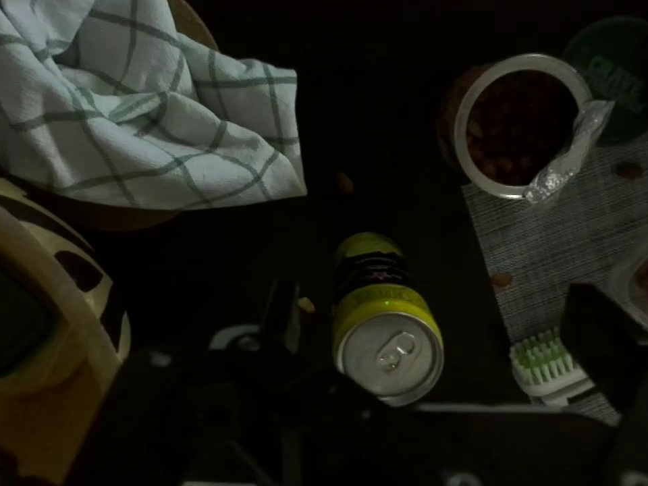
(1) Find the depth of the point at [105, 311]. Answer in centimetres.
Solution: 24.7
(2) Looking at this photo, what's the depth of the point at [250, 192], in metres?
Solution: 0.318
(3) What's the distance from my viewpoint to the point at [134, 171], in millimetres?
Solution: 275
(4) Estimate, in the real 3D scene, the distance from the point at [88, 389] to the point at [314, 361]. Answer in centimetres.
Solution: 17.2
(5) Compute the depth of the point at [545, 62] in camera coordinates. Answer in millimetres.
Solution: 288
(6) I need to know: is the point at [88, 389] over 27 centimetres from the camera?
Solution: yes
